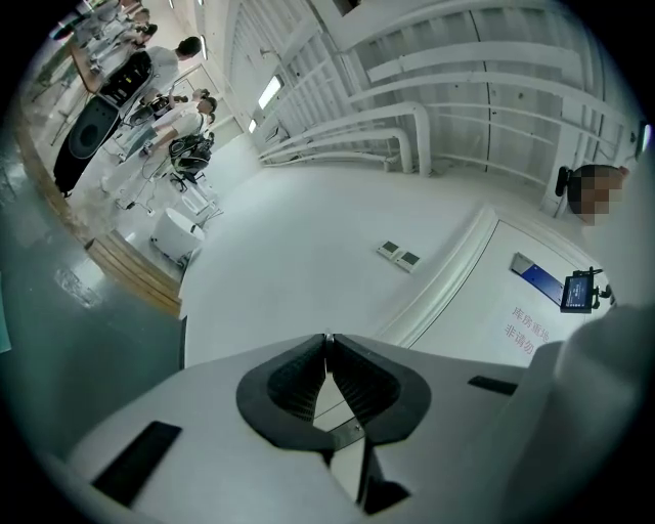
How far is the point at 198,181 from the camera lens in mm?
3353

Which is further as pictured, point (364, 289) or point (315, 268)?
point (315, 268)

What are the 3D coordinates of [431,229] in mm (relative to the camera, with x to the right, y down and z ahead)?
(513, -148, 668)

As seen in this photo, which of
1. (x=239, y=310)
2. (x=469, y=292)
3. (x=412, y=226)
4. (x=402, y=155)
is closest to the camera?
(x=469, y=292)

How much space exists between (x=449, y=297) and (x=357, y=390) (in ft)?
1.897

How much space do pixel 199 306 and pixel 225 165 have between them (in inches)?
207.10

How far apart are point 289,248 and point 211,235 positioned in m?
2.023

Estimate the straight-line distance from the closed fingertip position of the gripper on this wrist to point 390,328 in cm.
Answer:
45.0

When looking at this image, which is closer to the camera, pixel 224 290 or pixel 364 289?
pixel 364 289

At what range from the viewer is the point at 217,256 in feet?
4.969

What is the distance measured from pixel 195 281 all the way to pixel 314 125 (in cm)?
272.1

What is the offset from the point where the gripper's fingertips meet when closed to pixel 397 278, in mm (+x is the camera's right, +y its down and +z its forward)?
(279, 23, 481)

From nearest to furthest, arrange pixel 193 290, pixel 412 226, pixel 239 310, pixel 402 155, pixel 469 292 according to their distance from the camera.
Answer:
pixel 469 292 → pixel 412 226 → pixel 239 310 → pixel 402 155 → pixel 193 290

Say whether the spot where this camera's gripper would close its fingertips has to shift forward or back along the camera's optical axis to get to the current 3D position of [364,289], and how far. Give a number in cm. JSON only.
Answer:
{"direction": "forward", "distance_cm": 51.4}

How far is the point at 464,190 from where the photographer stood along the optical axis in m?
0.733

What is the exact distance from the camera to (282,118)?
7.900 feet

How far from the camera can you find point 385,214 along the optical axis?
86.9cm

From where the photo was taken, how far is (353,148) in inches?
68.58

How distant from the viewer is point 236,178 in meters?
4.504

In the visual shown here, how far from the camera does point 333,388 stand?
420 millimetres

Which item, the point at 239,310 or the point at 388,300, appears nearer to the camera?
the point at 388,300

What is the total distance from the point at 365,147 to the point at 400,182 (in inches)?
37.63

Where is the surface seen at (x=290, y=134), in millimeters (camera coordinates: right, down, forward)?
(-757, -2627, 2679)

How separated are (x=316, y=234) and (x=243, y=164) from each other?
212.85 inches

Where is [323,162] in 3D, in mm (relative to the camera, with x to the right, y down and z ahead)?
(-39, -1548, 2213)

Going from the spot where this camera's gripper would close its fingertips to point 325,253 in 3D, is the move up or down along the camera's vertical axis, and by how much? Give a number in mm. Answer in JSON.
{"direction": "up", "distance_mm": 91}

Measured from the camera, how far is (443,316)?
43.8cm
